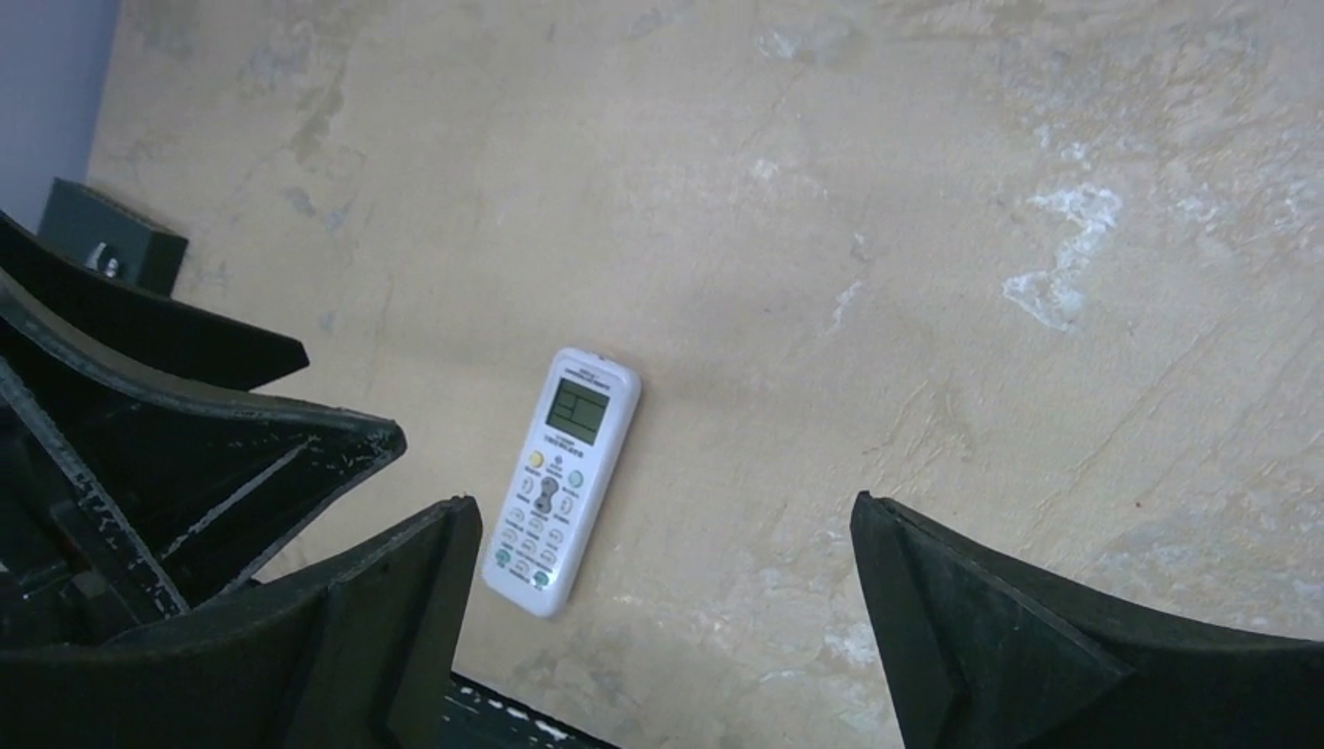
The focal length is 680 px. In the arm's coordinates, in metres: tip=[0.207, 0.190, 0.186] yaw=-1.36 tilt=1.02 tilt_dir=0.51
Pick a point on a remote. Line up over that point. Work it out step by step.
Remote: at (590, 389)
Where the gripper would land: (838, 489)
Offset right in the image ≈ -0.113 m
Offset up in the image ≈ 0.049 m
Image right, in the arm's axes = (cos(yaw), sin(yaw)) = (cos(-1.36), sin(-1.36)) = (0.209, -0.978)
Image up, in the arm's axes = (-sin(yaw), cos(yaw)) = (0.978, 0.209)
Move = offset right · image right + offset up · image up = -0.113 · (0.209, -0.978) + 0.049 · (0.978, 0.209) = (0.024, 0.121) m
New position = tip + move = (0.207, 0.190) + (0.024, 0.121) = (0.231, 0.311) m
Length of the move = √(0.024² + 0.121²) = 0.123 m
Lined up before moving (within 0.02 m)? 0.123 ≥ 0.02, so no
